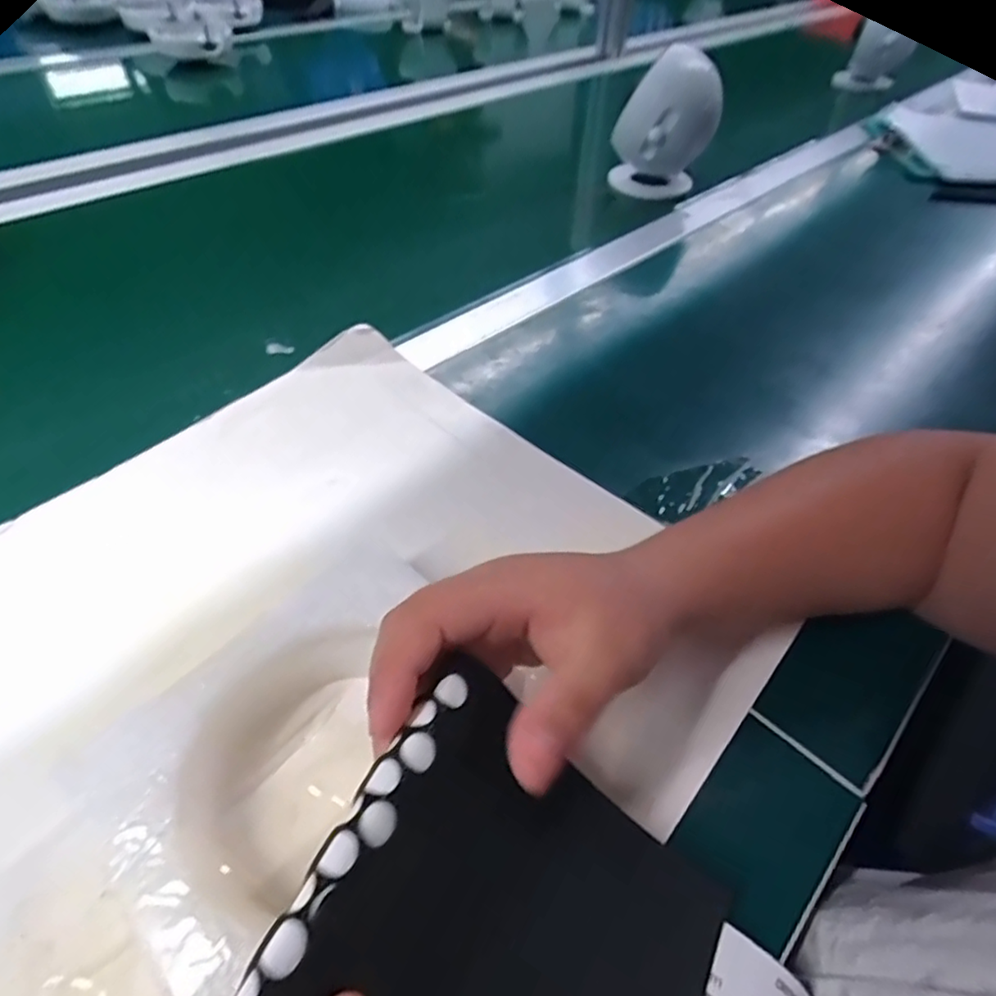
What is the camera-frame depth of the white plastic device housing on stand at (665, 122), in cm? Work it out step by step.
Opposite edges: (700, 49), (634, 198)
Actual span across the view ≈ 16.9 cm
Apparent span = sqrt((700 - 634)^2 + (198 - 49)^2) = 163 px
Focal length ≈ 620 px
Distance from the camera = focal length * actual span / apparent span = 620 * 16.9 / 163 = 64.3 cm
